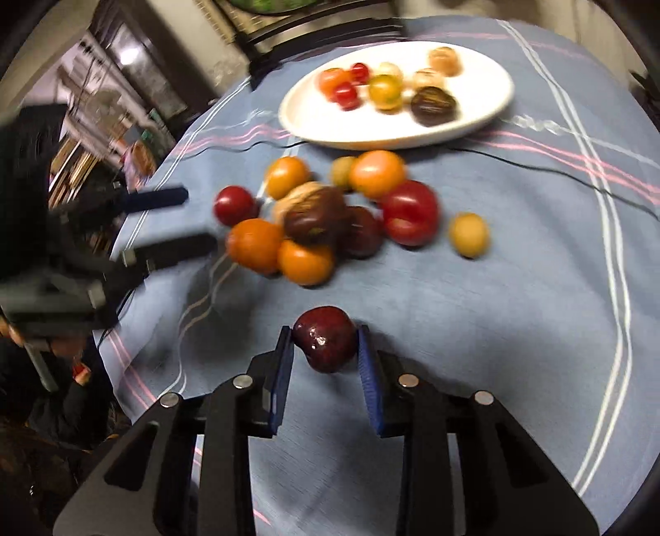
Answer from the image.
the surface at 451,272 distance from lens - 137 millimeters
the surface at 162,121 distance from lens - 1376 millimeters
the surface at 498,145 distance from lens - 154 millimeters
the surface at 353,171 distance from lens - 169 millimeters
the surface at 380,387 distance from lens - 75 millimeters
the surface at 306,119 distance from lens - 250 millimeters
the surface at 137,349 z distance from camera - 224 millimeters
